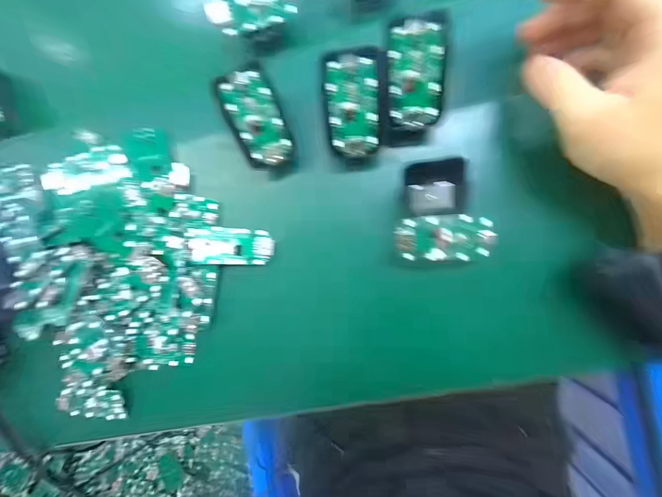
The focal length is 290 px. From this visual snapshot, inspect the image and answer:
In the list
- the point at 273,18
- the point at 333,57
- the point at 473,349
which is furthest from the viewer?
the point at 473,349

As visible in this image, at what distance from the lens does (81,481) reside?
1.548ft

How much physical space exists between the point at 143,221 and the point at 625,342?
36.7cm

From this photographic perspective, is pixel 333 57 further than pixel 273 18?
No

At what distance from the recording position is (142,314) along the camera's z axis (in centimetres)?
25.2

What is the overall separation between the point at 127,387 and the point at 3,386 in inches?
5.25

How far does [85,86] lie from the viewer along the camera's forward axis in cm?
77.0

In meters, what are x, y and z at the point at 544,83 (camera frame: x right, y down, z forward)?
(0.135, -0.105, 0.186)

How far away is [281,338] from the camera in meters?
0.260

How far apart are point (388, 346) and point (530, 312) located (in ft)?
0.400

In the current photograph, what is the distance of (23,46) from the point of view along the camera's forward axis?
0.624 m

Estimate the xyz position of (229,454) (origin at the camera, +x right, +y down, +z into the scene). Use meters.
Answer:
(-0.157, 0.318, 0.453)

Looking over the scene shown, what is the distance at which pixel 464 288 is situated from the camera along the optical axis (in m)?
0.268

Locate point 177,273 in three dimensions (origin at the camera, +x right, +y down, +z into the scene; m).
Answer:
(-0.128, 0.021, 0.246)

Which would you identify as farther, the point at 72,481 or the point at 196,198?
the point at 72,481

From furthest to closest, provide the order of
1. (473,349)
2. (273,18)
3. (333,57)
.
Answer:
(473,349)
(273,18)
(333,57)

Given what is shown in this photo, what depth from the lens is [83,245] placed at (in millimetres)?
244

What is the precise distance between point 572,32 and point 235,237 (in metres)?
0.282

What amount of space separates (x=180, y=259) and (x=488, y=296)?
26.7cm

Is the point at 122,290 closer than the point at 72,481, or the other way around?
the point at 122,290

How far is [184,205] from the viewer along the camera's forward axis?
25.3 cm

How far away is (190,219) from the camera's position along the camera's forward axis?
255 mm

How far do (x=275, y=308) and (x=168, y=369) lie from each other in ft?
0.361
